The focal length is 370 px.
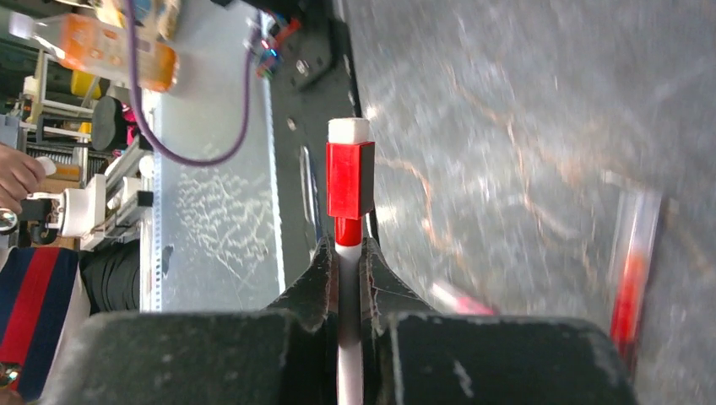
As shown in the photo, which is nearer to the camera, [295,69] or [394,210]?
[394,210]

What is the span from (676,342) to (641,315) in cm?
1.5

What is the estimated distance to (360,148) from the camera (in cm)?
10.7

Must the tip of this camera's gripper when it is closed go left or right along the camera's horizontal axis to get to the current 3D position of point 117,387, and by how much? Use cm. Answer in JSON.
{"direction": "left", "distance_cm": 1.8}

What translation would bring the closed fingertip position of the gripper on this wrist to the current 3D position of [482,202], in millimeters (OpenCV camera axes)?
(77, -17, 69)

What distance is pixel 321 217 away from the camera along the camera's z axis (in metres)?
0.320

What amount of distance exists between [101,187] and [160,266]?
0.375m

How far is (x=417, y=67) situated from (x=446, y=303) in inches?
6.46

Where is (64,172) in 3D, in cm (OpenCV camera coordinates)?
(-258.2, -27.7, 320.0)

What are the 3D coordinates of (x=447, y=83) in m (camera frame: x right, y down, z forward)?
(0.061, -0.080, 0.241)

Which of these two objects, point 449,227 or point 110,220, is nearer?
point 449,227

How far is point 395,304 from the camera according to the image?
81mm

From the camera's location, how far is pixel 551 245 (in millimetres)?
190

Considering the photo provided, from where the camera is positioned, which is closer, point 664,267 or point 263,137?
point 664,267

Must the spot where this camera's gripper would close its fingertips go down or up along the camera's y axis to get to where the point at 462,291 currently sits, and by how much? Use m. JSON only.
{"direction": "down", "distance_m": 0.037}

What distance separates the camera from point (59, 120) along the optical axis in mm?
3362

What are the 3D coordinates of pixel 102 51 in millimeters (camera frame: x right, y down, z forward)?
(-367, -220, 522)

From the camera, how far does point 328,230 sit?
314 millimetres

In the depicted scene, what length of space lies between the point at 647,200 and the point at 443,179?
10.7 centimetres

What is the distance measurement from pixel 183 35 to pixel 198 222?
332 millimetres

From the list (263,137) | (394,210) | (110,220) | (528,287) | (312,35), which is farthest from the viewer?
(110,220)

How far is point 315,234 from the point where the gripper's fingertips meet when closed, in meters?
0.175

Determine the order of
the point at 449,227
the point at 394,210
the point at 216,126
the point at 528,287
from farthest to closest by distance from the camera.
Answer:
the point at 216,126, the point at 394,210, the point at 449,227, the point at 528,287

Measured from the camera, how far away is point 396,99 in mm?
272

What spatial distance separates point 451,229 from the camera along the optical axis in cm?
23.2

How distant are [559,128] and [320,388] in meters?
0.189

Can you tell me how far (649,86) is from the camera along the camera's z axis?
0.544 ft
